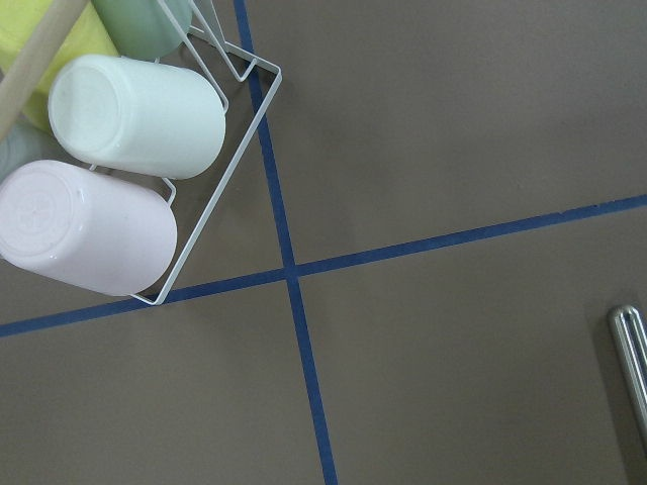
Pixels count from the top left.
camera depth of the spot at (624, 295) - 15.3 in
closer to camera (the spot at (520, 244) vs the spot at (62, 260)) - The spot at (62, 260)
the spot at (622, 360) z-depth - 14.8 in
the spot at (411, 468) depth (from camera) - 14.5 in
